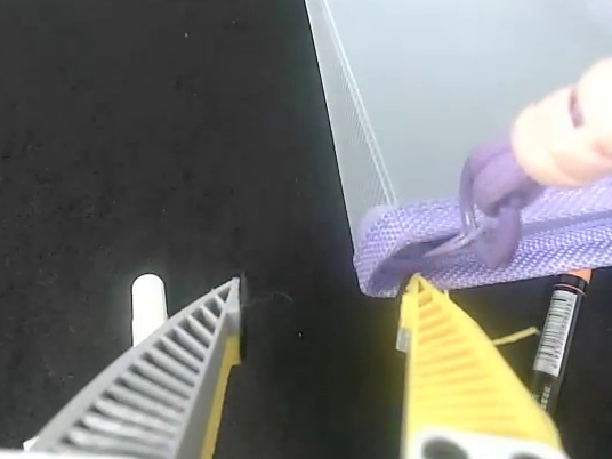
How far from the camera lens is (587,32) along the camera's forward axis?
0.221 metres

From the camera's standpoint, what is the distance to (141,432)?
82mm

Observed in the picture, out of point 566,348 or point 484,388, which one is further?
point 566,348

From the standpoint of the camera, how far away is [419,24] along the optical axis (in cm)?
23.4

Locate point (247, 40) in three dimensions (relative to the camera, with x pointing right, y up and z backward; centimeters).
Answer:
(-2.8, 9.0, -24.6)

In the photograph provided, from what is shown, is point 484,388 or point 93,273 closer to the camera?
point 484,388

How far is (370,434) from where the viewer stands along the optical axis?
6.74 inches

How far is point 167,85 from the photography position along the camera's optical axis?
0.238 meters

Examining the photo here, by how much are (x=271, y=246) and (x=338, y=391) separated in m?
0.059

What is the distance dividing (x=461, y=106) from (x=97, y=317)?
0.163 meters

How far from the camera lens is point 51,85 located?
245 mm

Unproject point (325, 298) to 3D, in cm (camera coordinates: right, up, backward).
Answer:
(0.7, -2.5, -19.2)

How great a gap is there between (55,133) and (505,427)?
21.8 cm

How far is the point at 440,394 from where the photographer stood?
0.096 meters

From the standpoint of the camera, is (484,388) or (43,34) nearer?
(484,388)

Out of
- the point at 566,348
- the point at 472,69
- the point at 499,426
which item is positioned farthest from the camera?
the point at 472,69

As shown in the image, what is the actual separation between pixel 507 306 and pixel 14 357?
17.5cm

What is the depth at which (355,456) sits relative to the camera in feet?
0.555

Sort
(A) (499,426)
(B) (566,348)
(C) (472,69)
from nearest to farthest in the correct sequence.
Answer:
(A) (499,426)
(B) (566,348)
(C) (472,69)

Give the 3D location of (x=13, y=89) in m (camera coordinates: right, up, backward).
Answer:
(-0.140, 0.067, -0.246)

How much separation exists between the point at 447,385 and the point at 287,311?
99 millimetres

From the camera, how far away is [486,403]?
93 millimetres

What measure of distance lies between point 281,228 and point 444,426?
12.6cm
